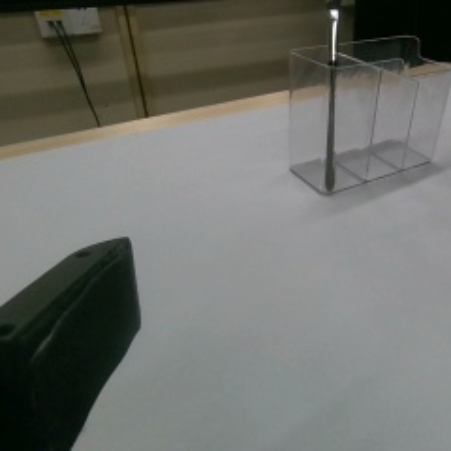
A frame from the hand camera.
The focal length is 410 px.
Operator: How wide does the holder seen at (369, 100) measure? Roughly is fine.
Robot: About 13 centimeters
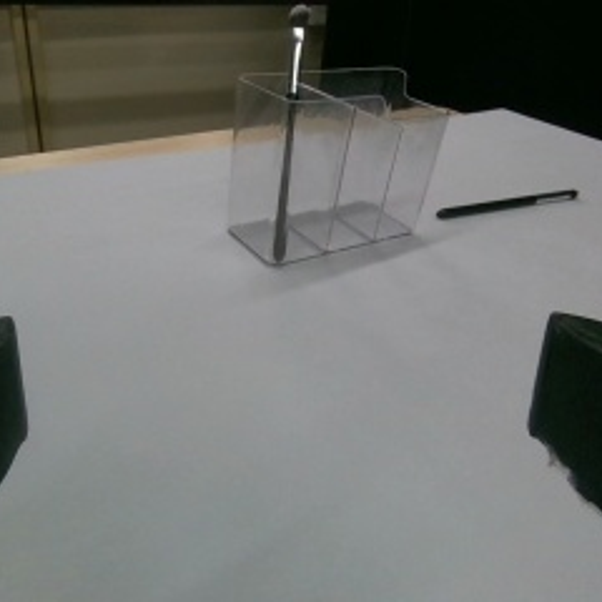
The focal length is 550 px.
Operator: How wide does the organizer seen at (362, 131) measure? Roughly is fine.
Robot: About 13 centimeters
